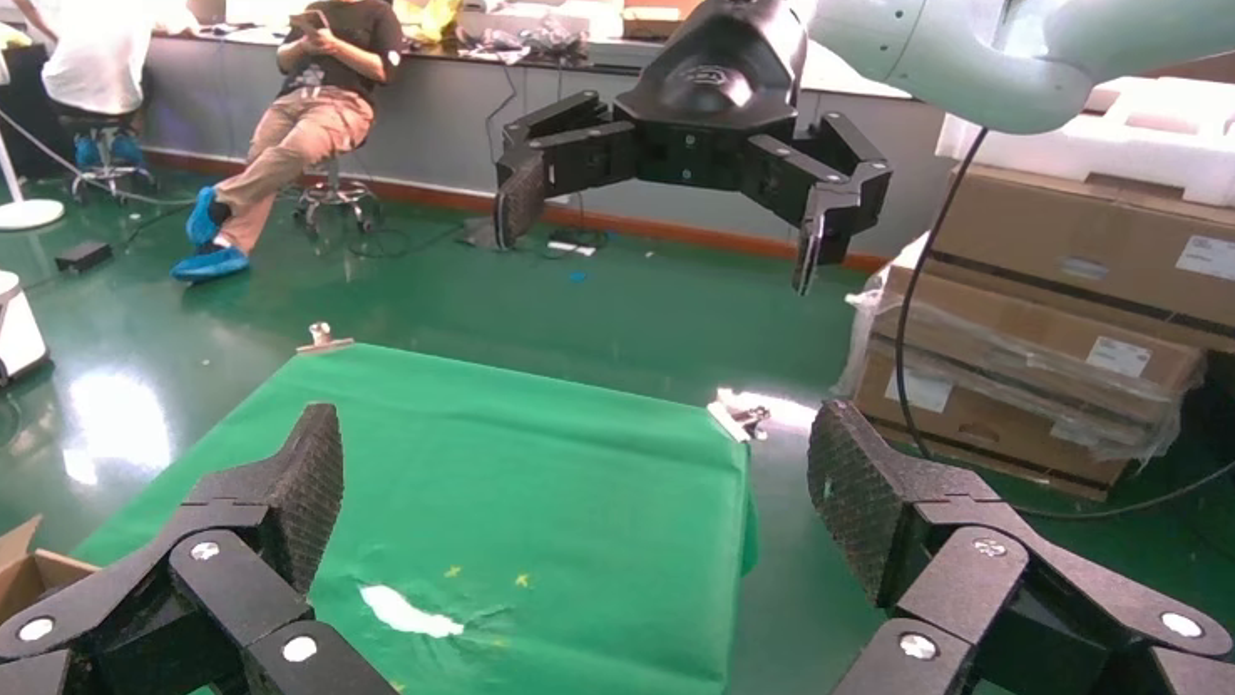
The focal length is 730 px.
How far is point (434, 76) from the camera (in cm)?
306.5
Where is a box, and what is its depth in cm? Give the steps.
Location: (1113, 252)
Endpoints: (1083, 313), (1119, 184)
Apparent size = sqrt((1119 - 1083)^2 + (313 - 184)^2) = 134 px
Real size ≈ 27.3 cm
Depth = focal length * real size / apparent size = 730 * 27.3 / 134 = 148.7 cm
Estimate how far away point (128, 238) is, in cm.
295.2
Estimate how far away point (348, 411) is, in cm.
88.1
